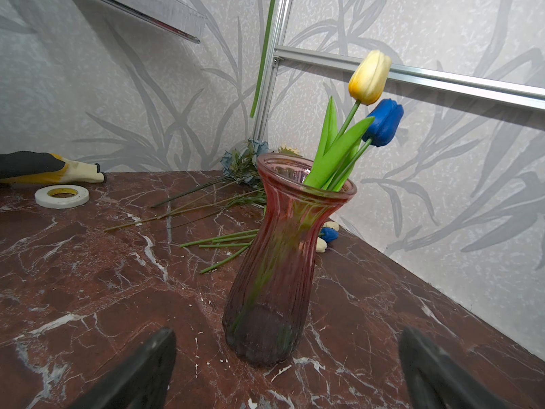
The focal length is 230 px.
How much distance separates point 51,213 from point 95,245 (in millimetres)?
116

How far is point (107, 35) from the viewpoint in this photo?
0.548 meters

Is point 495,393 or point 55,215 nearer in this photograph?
point 495,393

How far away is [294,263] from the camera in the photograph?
0.228 m

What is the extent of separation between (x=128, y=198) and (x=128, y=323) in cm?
30.4

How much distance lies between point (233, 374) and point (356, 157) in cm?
25.8

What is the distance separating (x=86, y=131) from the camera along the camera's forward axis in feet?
1.955

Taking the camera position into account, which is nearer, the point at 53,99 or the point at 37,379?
the point at 37,379

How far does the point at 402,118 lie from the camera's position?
55.7 cm

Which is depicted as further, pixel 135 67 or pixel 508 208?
pixel 135 67

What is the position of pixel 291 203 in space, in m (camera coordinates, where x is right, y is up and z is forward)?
(0.017, 0.000, 0.194)

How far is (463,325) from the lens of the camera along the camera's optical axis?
0.417 m

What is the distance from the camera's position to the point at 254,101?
85.3 centimetres

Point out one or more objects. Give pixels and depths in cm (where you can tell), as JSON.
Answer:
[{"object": "ribbed pinkish glass vase", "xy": [277, 264]}, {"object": "blue tulip", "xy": [384, 121], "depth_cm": 21.8}]

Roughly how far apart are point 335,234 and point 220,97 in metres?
0.561

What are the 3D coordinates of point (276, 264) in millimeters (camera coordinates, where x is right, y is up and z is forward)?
(5, -57, 230)

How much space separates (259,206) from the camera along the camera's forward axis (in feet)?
2.095

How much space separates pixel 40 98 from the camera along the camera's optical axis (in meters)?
0.525
